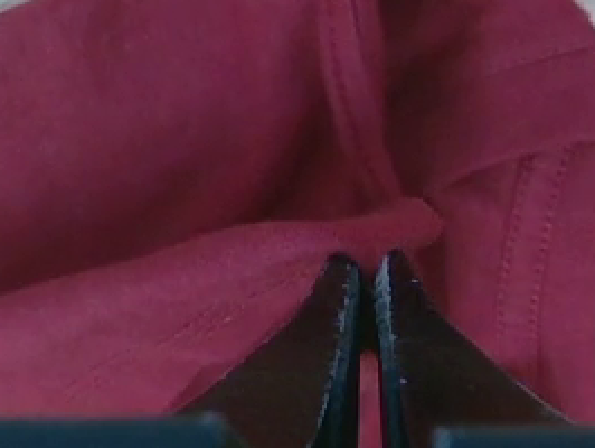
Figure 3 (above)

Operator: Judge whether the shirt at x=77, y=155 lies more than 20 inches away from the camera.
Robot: no
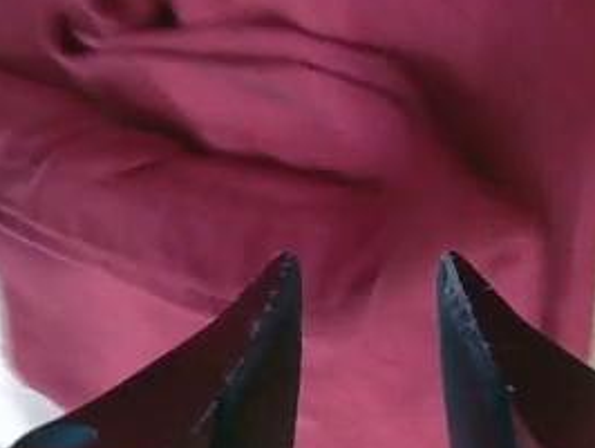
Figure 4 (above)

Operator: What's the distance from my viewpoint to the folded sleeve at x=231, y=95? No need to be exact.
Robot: ~8 inches
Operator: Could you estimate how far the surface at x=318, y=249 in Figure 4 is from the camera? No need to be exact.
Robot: ~7 inches
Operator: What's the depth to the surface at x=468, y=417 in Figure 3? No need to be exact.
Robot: ~3 inches
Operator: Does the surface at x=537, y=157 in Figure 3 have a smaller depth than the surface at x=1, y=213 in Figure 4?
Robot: yes
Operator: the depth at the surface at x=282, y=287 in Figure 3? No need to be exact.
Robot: ~8 inches
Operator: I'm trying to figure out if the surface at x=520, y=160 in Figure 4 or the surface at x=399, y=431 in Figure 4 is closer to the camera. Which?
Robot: the surface at x=520, y=160 in Figure 4
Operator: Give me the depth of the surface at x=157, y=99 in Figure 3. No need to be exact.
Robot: ~8 inches
